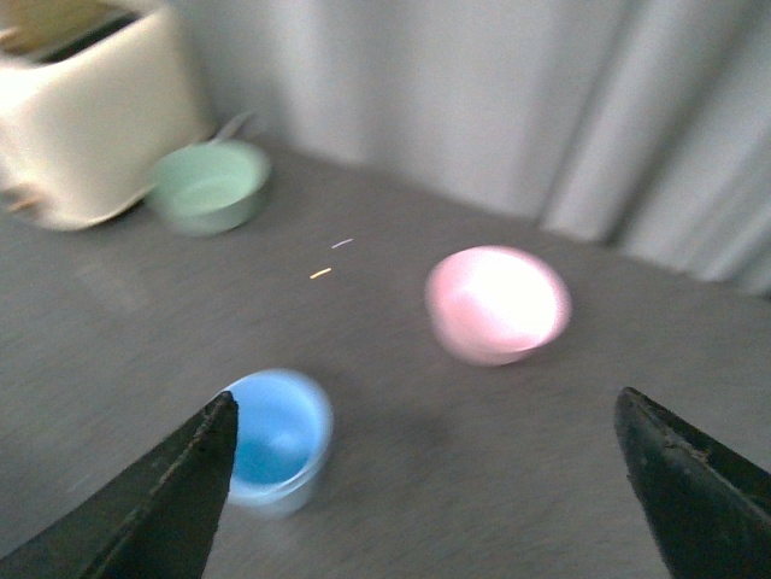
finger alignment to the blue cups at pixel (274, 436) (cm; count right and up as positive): -9.0, -19.3
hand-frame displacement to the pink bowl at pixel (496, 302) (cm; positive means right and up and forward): 10.4, -18.1, 34.4
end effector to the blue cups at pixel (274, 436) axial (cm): 17.4
